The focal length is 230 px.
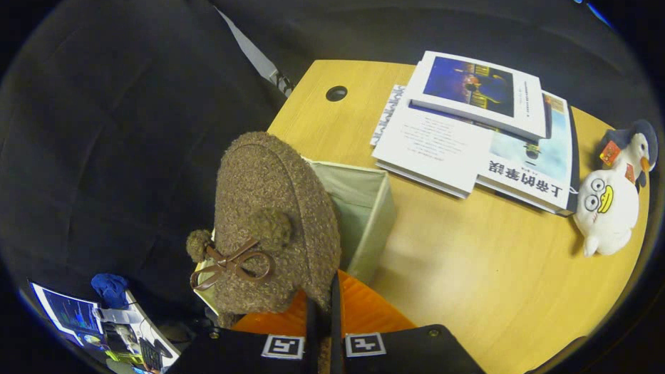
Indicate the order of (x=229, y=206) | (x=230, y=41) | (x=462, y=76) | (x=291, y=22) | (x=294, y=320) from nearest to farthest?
(x=294, y=320) → (x=229, y=206) → (x=462, y=76) → (x=291, y=22) → (x=230, y=41)

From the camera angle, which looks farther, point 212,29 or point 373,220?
point 212,29

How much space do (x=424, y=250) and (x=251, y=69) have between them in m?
0.962

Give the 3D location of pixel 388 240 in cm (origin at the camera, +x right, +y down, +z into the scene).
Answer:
(9.6, 10.4, 38.1)

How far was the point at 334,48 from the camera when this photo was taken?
2.022ft

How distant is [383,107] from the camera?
0.506 metres

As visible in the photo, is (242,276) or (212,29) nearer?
(242,276)

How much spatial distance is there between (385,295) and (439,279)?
0.093 metres

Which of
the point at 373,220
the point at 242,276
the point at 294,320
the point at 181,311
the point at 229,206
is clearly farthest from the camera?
the point at 181,311

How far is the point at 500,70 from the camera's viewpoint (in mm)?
302

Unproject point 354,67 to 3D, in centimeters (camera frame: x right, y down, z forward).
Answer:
(6.9, -40.6, 60.8)

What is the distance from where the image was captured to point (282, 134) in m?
0.570

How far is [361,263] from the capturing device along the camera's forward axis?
248 millimetres

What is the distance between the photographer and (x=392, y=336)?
6.4 cm

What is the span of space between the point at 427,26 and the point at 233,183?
23.02 inches

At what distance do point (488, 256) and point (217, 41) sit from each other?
3.516 ft

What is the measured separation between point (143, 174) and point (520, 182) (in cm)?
100.7

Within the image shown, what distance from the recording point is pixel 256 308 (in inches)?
3.92

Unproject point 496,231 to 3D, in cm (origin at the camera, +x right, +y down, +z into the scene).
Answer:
(27.9, 8.9, 32.0)

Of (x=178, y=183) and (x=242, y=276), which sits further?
(x=178, y=183)

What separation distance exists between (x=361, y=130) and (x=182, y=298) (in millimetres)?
1212

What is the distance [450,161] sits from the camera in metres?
0.321

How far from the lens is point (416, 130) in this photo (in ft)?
1.179
